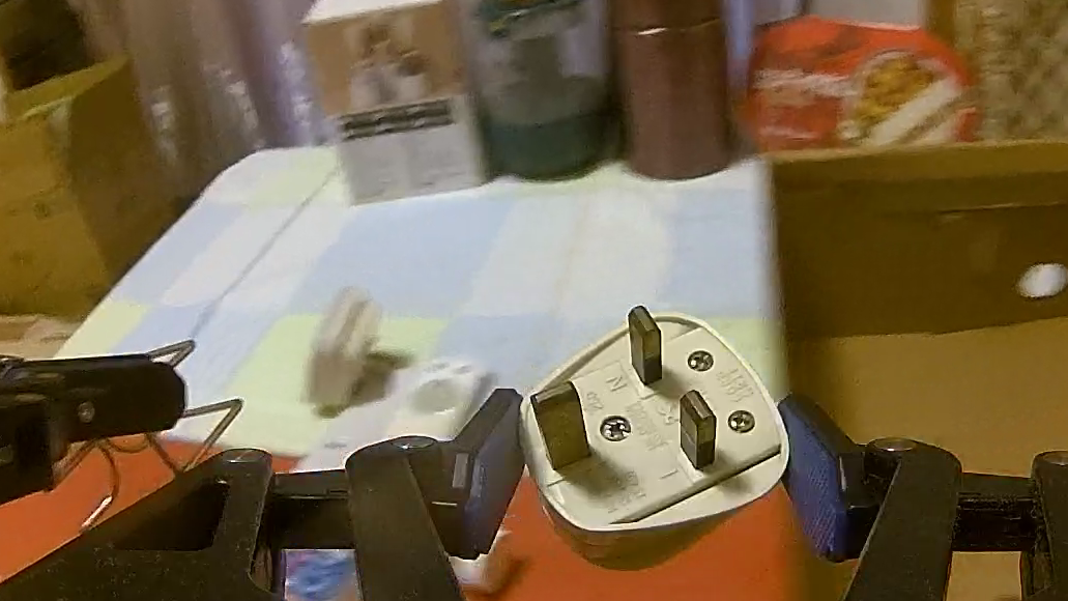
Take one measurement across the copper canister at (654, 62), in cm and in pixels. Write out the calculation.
Physical size ~ 10.1 cm
Edges: (611, 67), (727, 55)
Size in pixels = sqrt((727 - 611)**2 + (67 - 55)**2) = 117 px
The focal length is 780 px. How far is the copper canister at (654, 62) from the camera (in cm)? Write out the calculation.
Distance from the camera = focal length * physical size / size in pixels = 780 * 10.1 / 117 = 67.3 cm
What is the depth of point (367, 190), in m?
0.69
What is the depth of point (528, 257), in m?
0.60
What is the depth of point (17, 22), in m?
1.42
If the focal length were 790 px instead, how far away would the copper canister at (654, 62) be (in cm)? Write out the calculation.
Distance from the camera = focal length * physical size / size in pixels = 790 * 10.1 / 117 = 68.2 cm
